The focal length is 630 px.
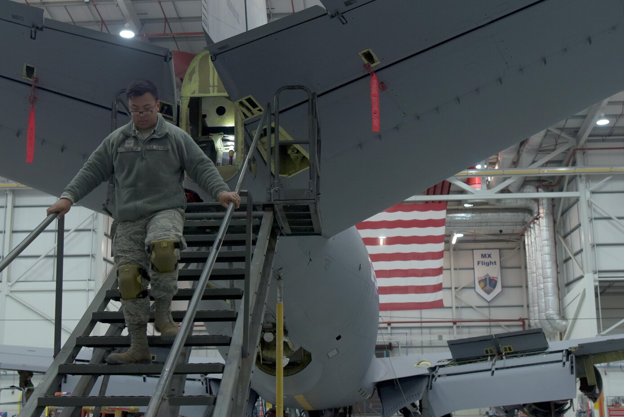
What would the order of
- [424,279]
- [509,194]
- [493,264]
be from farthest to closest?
[493,264], [509,194], [424,279]

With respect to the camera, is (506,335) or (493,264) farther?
(493,264)

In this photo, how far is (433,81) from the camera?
13.8 ft

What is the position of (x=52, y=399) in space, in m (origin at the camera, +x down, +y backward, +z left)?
(1.05, -3.45, 1.43)

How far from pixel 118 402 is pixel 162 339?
0.50 m

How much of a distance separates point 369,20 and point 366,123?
81cm

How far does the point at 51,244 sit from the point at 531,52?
27229 mm

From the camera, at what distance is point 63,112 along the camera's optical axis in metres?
4.76

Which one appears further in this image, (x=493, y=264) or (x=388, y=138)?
(x=493, y=264)

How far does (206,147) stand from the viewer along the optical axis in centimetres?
507

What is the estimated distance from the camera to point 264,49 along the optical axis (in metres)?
4.19

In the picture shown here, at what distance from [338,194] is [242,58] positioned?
1340 millimetres

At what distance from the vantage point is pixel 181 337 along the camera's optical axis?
302 cm

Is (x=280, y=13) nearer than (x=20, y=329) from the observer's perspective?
Yes

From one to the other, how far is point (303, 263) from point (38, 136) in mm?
2580

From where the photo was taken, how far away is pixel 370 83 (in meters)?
4.30

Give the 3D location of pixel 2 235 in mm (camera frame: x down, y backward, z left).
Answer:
(1195, -27964, 13822)

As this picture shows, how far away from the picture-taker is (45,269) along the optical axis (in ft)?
90.1

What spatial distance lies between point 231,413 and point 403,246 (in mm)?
16404

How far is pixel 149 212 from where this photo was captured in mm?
3693

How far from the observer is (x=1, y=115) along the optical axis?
15.5ft

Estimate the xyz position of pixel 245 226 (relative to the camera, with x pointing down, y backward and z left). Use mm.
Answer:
(142, -4879, 517)

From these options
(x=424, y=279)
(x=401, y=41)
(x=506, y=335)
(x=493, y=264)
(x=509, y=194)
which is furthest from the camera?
(x=493, y=264)
